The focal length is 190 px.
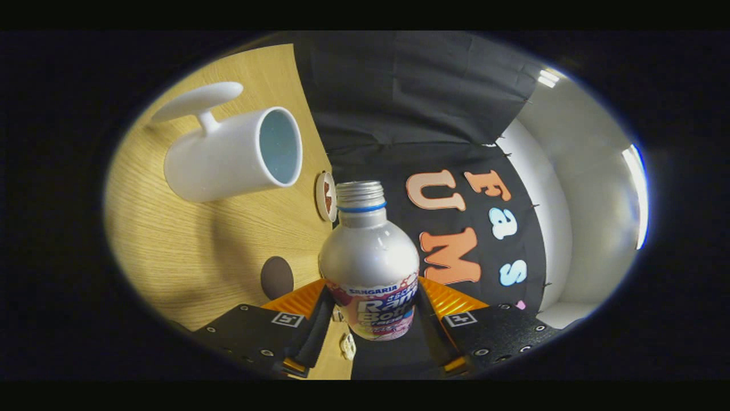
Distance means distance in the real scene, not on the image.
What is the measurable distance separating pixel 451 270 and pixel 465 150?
771 millimetres

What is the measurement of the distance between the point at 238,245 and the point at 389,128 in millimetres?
897

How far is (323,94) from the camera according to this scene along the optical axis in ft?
1.990

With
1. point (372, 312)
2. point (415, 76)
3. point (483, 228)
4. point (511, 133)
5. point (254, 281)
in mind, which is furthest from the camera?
point (511, 133)

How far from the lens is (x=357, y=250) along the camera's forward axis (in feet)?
0.315

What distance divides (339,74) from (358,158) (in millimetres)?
499

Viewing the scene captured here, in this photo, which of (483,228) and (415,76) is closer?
(415,76)

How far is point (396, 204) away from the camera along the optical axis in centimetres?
85.1

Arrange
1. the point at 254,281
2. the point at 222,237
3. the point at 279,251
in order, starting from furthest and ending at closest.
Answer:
the point at 279,251 > the point at 254,281 > the point at 222,237

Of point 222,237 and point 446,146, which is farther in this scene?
point 446,146

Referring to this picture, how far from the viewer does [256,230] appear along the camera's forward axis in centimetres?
22.6

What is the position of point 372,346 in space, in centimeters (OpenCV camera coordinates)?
(1.1, 71.7, 66.1)

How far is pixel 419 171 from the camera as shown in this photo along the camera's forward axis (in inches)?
35.47

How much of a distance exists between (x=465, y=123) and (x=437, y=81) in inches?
14.40

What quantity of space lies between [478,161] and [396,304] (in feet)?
3.663

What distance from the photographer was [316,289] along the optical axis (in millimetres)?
115

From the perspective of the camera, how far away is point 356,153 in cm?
91.4

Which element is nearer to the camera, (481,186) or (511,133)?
(481,186)

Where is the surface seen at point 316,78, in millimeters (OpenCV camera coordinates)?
(-208, -599, 517)

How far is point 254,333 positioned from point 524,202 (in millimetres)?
1300

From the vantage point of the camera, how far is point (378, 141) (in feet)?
2.986

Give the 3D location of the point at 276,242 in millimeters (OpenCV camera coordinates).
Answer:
(-160, 57, 289)

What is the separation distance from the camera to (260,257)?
228 millimetres
